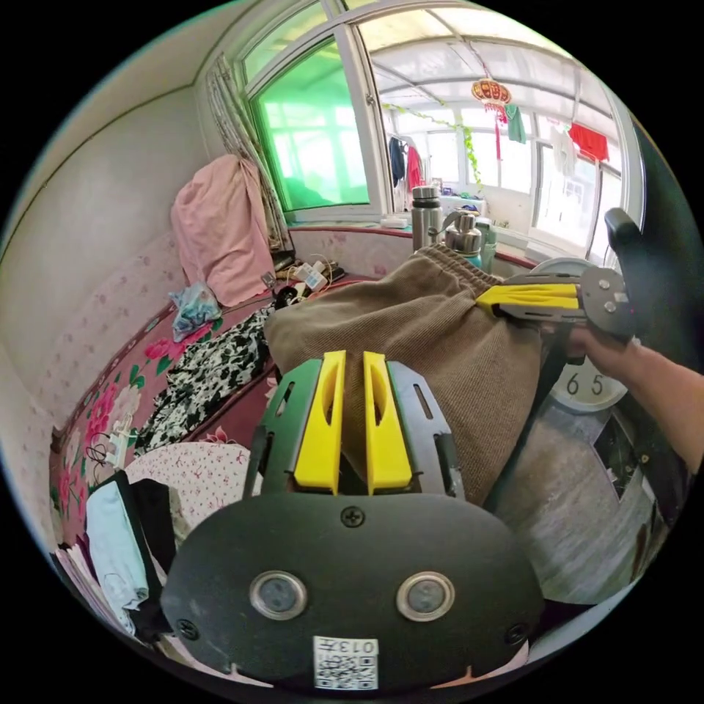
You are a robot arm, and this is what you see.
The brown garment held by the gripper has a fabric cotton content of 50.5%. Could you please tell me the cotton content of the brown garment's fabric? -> 50.5%
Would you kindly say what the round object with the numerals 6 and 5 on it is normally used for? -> Telling the time
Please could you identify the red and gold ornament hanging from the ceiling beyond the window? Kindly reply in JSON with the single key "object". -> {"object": "lantern"}
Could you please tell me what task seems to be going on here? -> Handling or folding clothes
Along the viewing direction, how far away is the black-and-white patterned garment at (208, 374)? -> 651 mm
